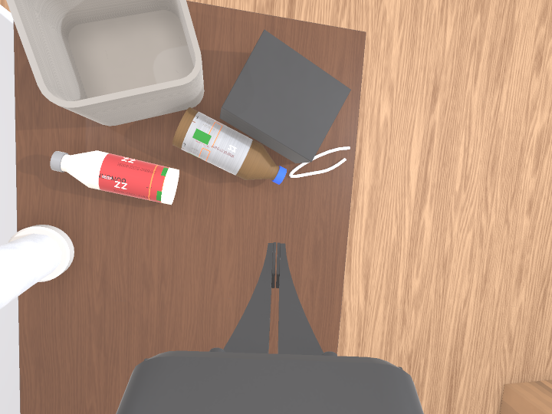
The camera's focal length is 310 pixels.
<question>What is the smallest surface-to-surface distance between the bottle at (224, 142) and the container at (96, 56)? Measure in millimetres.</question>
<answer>5</answer>
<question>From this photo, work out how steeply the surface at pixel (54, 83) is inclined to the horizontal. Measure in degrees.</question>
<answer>90</answer>
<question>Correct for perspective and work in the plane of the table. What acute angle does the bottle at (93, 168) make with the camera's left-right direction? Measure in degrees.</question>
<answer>14</answer>
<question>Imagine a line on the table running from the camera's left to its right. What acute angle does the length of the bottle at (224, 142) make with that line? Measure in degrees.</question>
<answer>26</answer>
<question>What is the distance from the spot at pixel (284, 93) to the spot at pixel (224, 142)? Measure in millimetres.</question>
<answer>117</answer>
